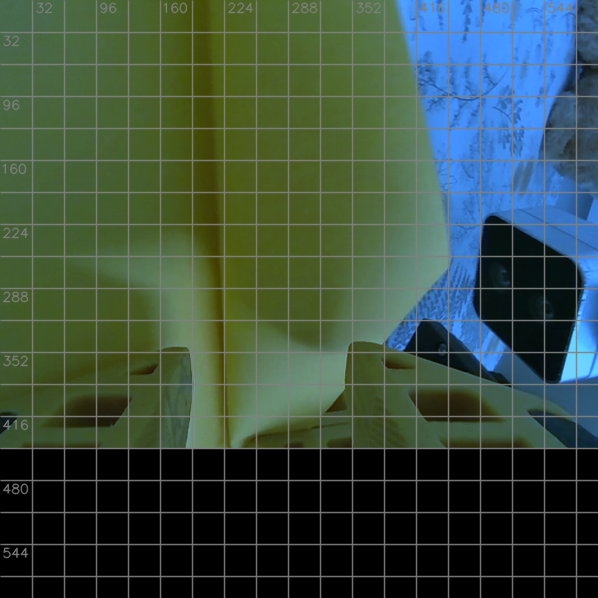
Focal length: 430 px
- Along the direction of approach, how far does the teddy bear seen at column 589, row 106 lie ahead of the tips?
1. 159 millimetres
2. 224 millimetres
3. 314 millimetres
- 3
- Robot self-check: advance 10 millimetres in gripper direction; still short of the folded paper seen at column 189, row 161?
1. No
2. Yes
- 2
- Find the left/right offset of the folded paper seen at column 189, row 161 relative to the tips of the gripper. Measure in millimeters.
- Left by 18 millimetres.
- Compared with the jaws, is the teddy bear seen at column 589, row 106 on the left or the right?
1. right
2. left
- 1
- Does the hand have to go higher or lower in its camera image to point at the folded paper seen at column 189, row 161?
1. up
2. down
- 1
